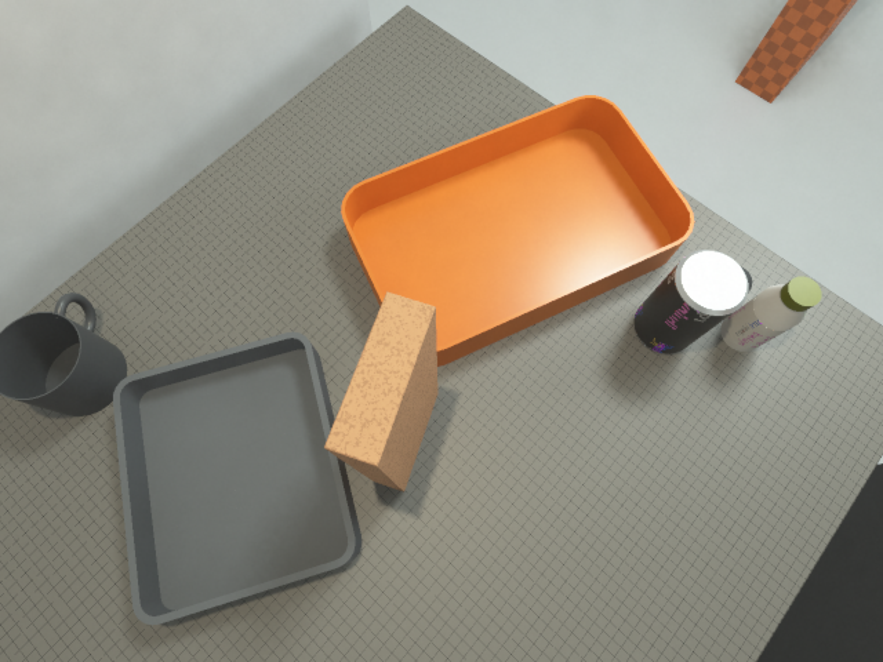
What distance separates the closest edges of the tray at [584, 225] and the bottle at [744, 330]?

8.9cm

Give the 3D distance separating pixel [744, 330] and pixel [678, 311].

10.9cm

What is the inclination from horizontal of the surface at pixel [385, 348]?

0 degrees

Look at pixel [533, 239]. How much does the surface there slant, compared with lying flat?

0 degrees

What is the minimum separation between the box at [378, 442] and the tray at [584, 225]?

2.3cm

